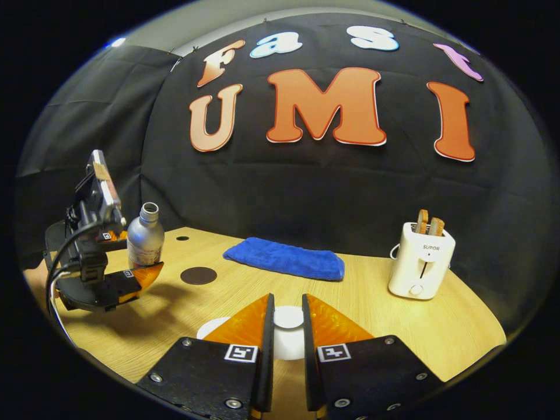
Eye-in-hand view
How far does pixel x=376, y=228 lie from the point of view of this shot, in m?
0.511 metres

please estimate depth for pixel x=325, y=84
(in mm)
456 millimetres

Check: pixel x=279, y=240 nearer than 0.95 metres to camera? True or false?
true

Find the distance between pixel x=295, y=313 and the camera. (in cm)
11.4 centimetres

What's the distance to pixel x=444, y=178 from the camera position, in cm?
36.1 centimetres

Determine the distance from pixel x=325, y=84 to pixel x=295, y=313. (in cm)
65.1 centimetres

